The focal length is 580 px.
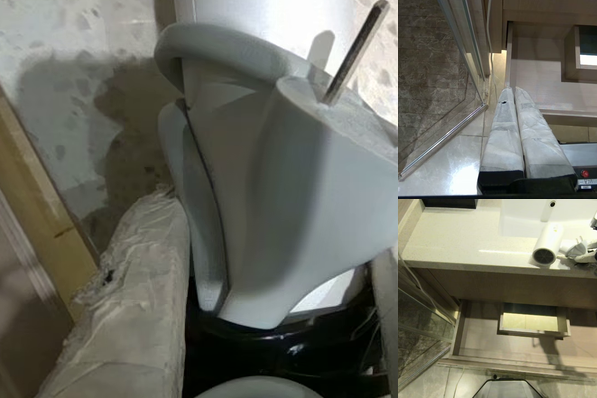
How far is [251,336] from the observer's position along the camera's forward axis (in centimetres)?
12.1

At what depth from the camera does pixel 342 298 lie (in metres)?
0.122

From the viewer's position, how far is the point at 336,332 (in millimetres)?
122

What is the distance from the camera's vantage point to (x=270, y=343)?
121 millimetres

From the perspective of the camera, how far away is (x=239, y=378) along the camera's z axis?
0.121 m

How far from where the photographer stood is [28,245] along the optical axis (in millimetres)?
606

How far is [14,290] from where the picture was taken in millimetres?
655
